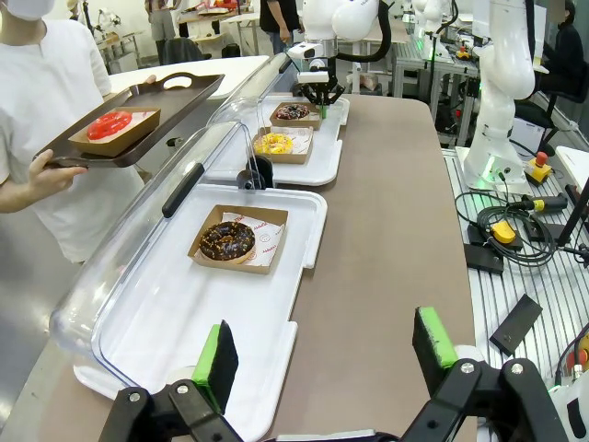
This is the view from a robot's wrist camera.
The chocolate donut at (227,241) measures 0.09 meters across.
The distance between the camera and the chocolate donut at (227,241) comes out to 0.54 meters.
